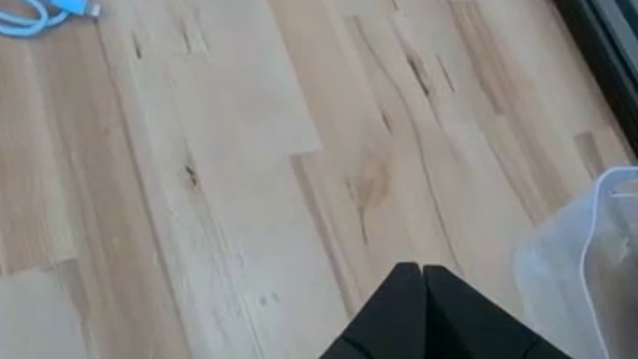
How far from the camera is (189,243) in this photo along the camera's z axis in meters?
0.28

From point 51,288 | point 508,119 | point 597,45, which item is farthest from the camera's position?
point 597,45

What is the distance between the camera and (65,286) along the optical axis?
260 mm

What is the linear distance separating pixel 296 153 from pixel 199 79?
6.5 cm

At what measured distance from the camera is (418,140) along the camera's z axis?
347 millimetres

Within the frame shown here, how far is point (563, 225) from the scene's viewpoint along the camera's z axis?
29.4 centimetres

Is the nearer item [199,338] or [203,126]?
[199,338]

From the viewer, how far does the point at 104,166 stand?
28.7 centimetres

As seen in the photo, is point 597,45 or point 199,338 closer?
point 199,338

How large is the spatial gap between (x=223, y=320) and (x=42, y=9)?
7.14 inches

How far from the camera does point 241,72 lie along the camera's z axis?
331 millimetres

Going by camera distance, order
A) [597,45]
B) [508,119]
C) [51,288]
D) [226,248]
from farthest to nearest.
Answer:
[597,45] > [508,119] > [226,248] > [51,288]

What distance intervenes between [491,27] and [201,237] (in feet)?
0.84

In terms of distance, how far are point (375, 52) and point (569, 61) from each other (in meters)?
0.16

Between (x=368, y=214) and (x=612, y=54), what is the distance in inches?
9.12

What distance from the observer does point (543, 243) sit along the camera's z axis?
12.36 inches

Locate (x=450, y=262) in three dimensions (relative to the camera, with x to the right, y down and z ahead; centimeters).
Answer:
(7.4, 4.6, 32.0)

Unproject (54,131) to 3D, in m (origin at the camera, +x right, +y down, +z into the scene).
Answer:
(-0.125, -0.022, 0.287)

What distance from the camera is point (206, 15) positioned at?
1.116 ft

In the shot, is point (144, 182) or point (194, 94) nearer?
point (144, 182)

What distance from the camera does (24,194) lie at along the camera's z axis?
27.1 cm

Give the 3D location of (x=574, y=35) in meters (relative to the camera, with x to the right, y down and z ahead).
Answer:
(0.193, -0.109, 0.426)

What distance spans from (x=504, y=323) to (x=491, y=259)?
26.3 centimetres
